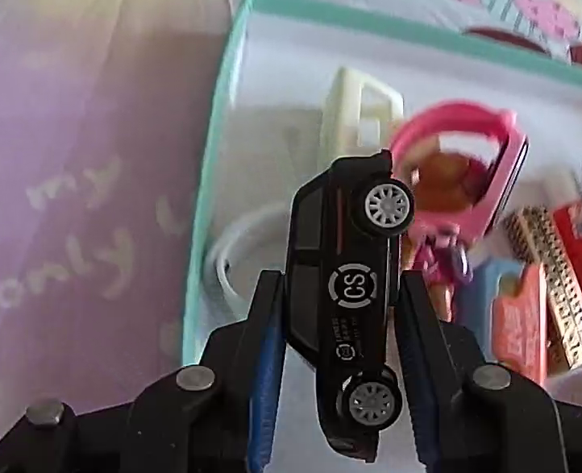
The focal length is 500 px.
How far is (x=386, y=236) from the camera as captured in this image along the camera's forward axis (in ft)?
0.35

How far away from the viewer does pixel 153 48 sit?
9.04 inches

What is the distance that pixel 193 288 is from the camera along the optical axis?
0.534ft

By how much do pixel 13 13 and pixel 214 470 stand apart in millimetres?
254

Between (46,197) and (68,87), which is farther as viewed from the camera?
(68,87)

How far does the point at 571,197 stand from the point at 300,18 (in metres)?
0.17

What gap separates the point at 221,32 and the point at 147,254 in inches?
4.93

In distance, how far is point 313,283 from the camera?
11.3 centimetres

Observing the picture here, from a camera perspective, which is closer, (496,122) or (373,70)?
(496,122)

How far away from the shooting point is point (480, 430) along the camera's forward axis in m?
0.07

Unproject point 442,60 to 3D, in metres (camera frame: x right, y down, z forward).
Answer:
(0.082, -0.095, 0.249)

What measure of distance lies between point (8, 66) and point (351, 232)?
201 millimetres

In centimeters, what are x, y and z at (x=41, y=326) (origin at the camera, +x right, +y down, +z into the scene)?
(-9.5, 3.7, 17.1)

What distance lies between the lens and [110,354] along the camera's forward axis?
0.17m

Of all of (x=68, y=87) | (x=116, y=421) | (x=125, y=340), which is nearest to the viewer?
(x=116, y=421)

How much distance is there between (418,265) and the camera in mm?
183

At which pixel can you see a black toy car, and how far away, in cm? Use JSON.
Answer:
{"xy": [351, 299], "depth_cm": 10.7}

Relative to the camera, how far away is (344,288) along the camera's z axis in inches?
4.22
